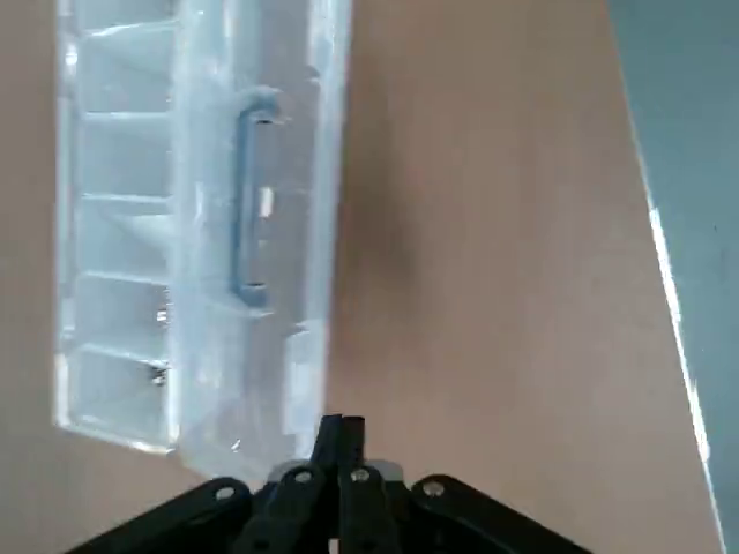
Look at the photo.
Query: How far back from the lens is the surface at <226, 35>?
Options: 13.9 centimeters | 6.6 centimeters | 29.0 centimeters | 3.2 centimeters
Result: 29.0 centimeters
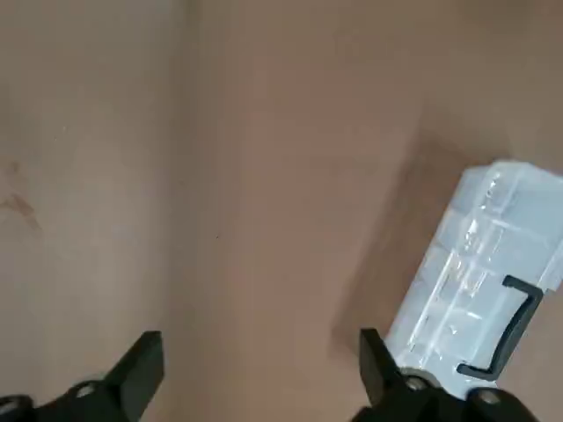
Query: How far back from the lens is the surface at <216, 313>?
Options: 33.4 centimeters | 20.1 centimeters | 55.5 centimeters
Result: 55.5 centimeters
